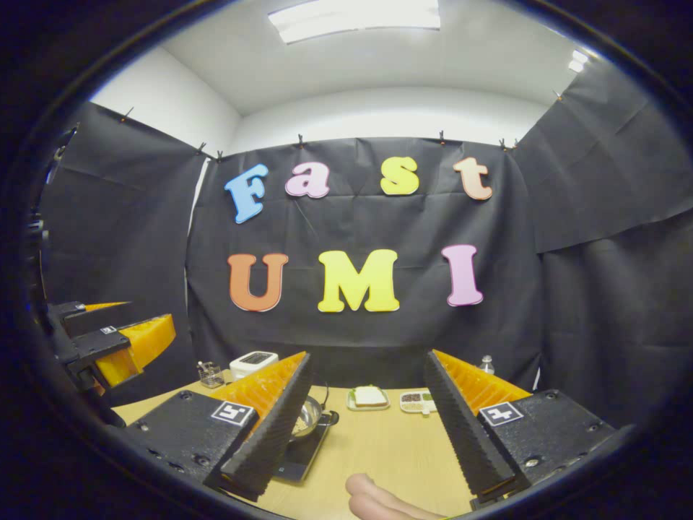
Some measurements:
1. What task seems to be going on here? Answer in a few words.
Preparing food at a table
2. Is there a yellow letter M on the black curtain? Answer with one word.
Yes
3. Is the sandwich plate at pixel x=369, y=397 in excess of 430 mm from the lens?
Yes
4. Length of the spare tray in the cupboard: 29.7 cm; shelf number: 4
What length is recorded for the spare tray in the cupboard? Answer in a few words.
29.7 cm
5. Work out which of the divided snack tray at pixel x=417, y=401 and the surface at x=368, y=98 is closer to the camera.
divided snack tray at pixel x=417, y=401
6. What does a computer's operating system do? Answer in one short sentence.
It manages the computer's hardware and lets other programs run.
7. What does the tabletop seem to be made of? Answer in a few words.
Light-coloured wood
